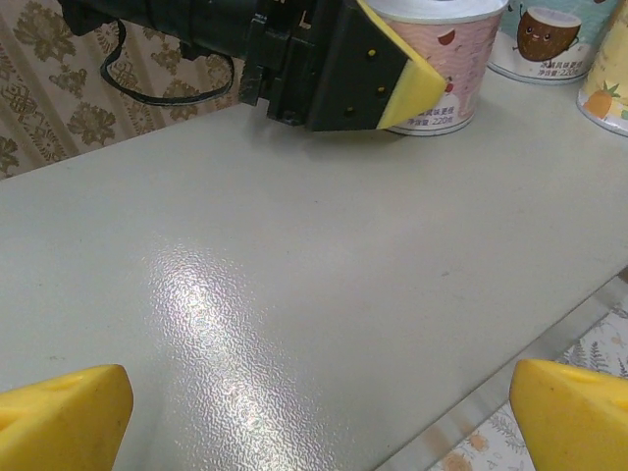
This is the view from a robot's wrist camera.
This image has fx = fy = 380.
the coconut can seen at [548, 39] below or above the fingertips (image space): Above.
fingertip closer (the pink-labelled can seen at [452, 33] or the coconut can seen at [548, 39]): The pink-labelled can.
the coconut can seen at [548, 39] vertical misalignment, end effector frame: 8.2 cm up.
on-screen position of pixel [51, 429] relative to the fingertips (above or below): Below.
